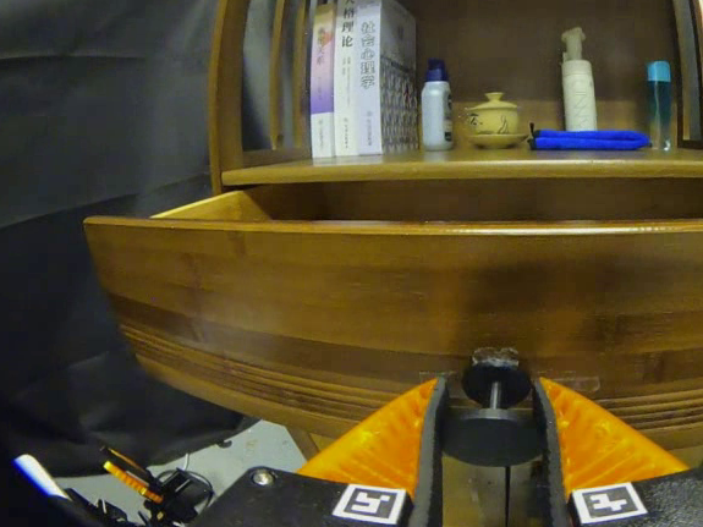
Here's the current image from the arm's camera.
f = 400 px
> For this image, determine the depth of the drawer located at (527, 301). Answer in millimetres. Digits only.
134
> Check which of the surface at (501, 308) and the surface at (642, 443) is farther from the camera.
surface at (501, 308)
> Tell me the distance from the viewpoint to the surface at (571, 273). Answer in millimetres. Digits only.
123
> Q: distance between the drawer located at (527, 301) and the surface at (157, 268)? Answer in millimetres. Digits only.
200
